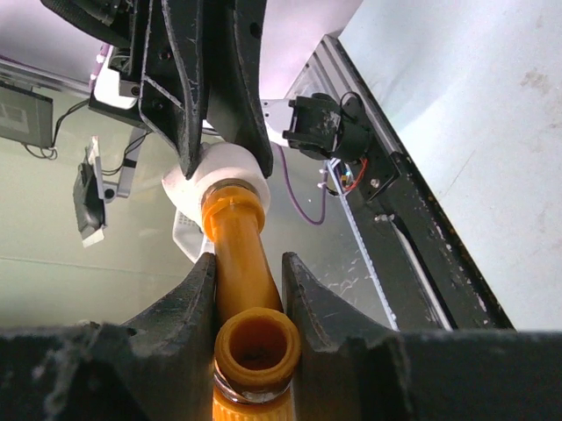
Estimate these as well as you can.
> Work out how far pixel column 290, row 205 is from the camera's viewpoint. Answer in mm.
approximately 809 mm
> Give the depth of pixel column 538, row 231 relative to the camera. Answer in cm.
approximately 40.3 cm
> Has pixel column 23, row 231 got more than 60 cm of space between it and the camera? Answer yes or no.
yes
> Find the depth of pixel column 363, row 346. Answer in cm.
approximately 4.2 cm
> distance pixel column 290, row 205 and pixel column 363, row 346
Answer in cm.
approximately 76.7 cm
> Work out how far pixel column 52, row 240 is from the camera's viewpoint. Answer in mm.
approximately 1441 mm
